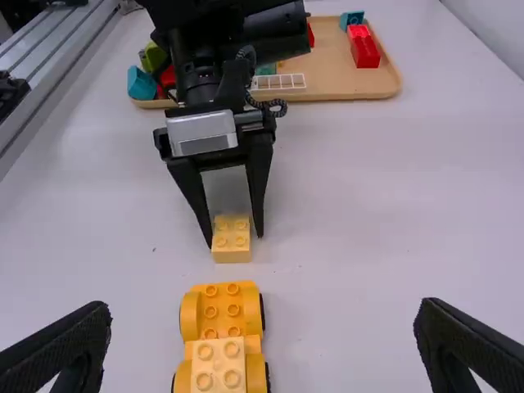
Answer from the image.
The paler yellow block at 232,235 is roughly 32 mm across.
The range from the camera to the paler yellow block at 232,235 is 275 mm.
